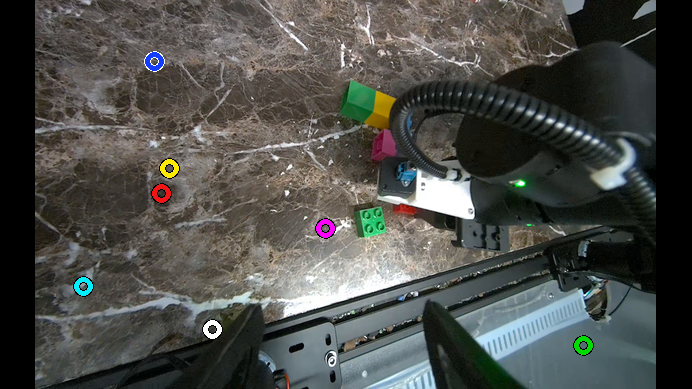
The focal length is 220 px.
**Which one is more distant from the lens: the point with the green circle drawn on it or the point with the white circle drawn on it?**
The point with the green circle drawn on it

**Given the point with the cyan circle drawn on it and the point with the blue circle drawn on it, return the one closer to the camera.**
The point with the cyan circle drawn on it

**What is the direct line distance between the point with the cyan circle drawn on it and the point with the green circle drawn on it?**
Roughly 69.9 cm

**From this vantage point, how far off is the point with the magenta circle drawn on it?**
Roughly 27.5 cm

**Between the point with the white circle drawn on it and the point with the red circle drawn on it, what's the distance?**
Roughly 14.1 cm

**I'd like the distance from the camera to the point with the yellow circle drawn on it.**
Roughly 23.3 cm

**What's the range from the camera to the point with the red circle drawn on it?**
Roughly 22.7 cm

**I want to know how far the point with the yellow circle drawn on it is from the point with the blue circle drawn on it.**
Roughly 11.9 cm

